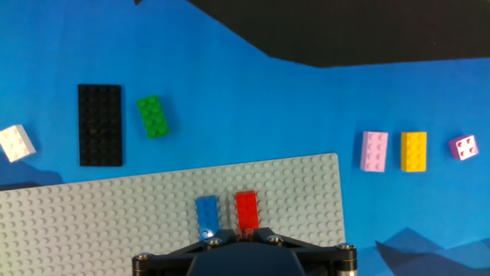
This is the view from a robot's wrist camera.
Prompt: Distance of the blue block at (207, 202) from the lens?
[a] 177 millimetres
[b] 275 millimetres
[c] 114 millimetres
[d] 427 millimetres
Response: b

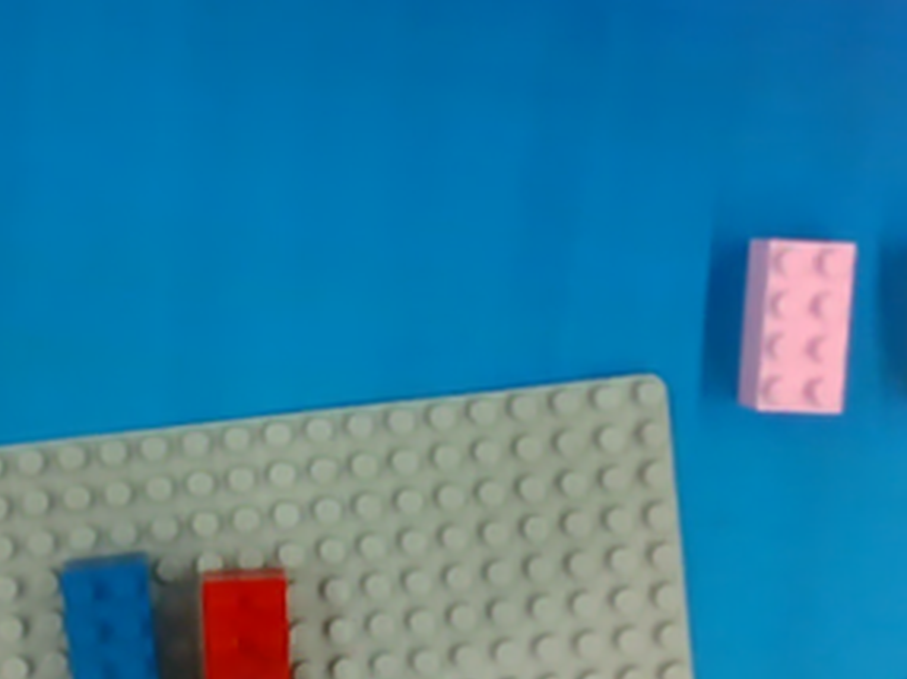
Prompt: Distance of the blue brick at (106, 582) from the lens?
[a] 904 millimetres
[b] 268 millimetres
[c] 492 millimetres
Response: b

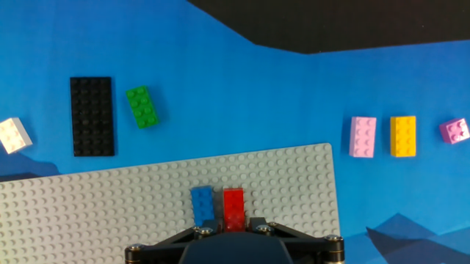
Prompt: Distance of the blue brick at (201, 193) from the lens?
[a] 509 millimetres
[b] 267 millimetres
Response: b

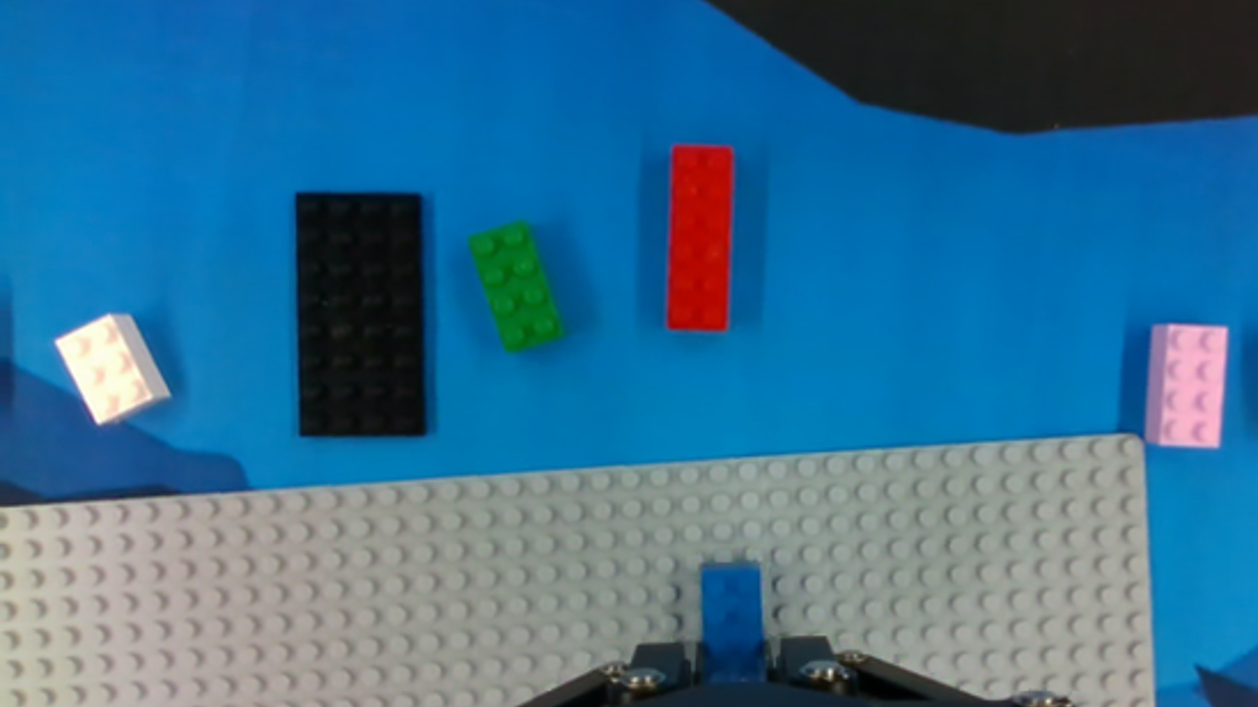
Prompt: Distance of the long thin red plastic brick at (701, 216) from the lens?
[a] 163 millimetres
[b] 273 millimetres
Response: b

